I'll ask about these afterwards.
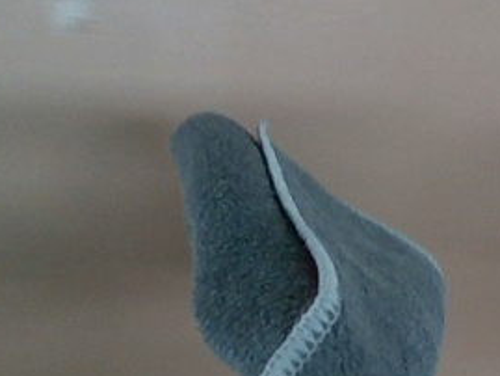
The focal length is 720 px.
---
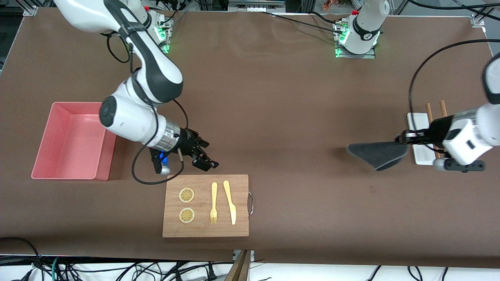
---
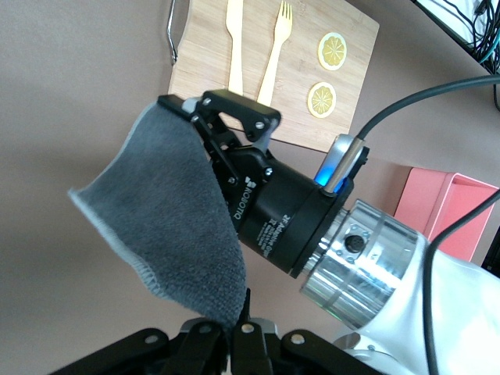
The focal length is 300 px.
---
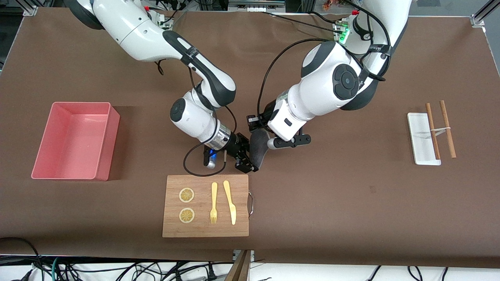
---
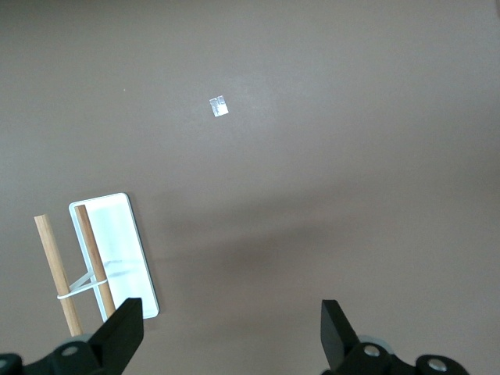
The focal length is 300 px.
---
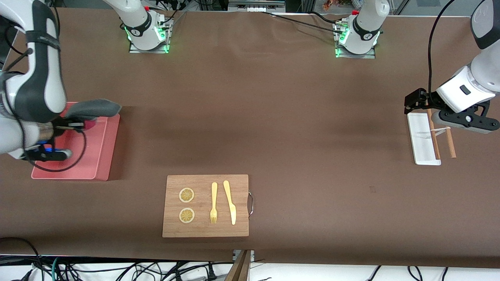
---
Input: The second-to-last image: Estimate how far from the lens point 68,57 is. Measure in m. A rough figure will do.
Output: 0.49 m
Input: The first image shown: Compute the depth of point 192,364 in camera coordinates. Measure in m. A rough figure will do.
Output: 0.51 m
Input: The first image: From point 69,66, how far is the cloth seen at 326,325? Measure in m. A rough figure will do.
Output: 0.36 m
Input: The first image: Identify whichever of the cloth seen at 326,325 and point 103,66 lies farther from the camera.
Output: Point 103,66
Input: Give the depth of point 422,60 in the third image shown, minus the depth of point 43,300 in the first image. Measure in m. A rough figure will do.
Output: 0.13 m
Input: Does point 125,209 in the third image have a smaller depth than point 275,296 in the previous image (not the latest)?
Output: Yes
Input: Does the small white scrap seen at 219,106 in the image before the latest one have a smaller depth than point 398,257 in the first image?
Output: No
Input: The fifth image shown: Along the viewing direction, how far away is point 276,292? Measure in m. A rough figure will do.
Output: 0.56 m
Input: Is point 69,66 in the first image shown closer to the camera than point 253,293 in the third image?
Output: Yes
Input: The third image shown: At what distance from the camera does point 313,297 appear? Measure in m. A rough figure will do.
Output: 0.24 m
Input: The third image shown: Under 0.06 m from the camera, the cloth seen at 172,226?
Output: No
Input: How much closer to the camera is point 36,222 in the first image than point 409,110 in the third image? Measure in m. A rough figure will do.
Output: 0.16 m
